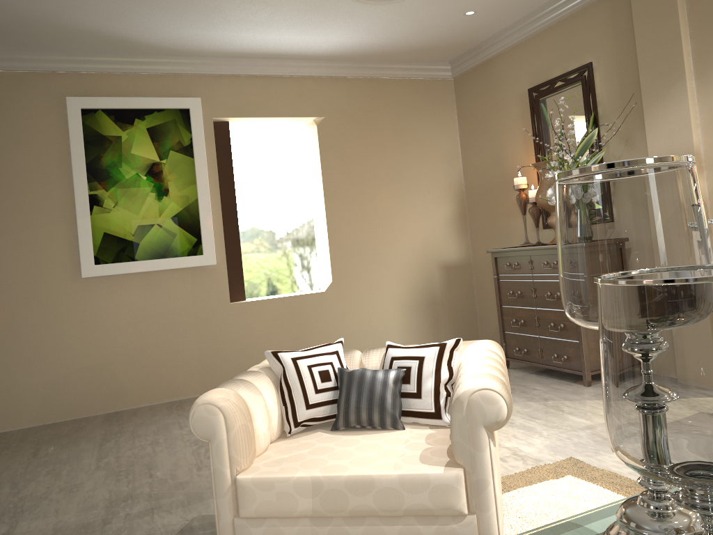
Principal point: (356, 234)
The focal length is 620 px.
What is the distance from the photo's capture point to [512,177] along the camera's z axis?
4620 millimetres

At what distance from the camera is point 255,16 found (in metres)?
3.76

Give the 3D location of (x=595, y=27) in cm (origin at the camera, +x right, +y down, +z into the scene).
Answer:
(146, -127, 377)

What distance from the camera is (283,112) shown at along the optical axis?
15.2ft

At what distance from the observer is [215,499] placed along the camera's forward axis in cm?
162

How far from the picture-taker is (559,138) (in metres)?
3.52

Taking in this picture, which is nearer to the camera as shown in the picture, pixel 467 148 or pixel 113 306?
pixel 113 306

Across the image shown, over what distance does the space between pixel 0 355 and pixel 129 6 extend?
2255 millimetres

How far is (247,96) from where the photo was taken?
4531 millimetres

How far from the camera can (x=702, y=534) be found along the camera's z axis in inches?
34.0

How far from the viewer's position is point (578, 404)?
3141 millimetres

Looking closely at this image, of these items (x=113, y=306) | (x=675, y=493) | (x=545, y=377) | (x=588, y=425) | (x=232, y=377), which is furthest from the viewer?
(x=232, y=377)

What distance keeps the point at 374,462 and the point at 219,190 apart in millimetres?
3254

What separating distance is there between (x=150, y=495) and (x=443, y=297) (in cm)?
308

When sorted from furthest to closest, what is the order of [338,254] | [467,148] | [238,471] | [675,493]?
[467,148], [338,254], [238,471], [675,493]

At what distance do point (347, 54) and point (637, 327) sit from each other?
416 centimetres

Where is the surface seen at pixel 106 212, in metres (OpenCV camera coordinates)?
(-1.65, -0.15, 4.07)

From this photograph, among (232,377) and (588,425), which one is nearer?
(588,425)

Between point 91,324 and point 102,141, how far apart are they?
3.96ft

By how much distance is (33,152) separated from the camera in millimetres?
3956

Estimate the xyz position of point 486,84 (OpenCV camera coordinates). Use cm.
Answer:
(102, -117, 483)

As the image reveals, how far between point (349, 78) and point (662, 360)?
4.34m
